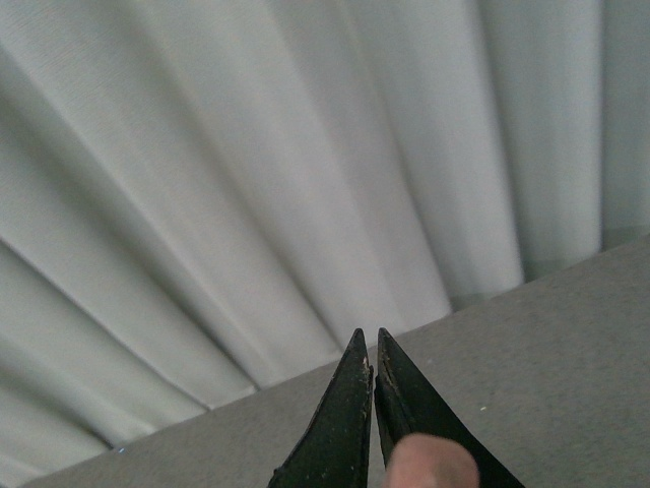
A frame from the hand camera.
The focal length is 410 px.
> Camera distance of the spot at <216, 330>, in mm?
Approximately 542 millimetres
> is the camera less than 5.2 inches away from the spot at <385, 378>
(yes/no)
Yes
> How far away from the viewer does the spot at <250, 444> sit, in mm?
Approximately 542 millimetres
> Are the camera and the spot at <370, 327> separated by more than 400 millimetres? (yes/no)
Yes
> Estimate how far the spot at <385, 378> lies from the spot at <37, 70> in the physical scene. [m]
Approximately 0.360 metres
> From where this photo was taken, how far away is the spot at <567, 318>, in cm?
Approximately 49.3 centimetres
